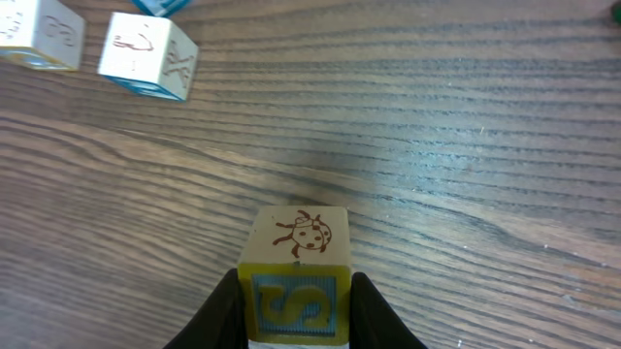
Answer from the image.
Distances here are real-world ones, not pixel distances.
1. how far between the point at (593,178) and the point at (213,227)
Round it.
18 cm
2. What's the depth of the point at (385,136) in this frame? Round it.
15 cm
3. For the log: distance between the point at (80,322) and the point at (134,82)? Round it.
13 cm
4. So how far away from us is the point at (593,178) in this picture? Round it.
14 cm
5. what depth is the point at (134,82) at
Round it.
15 cm
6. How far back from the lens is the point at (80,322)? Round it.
16 cm
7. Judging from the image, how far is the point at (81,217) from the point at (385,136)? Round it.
17 cm
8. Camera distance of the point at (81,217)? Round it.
17 cm
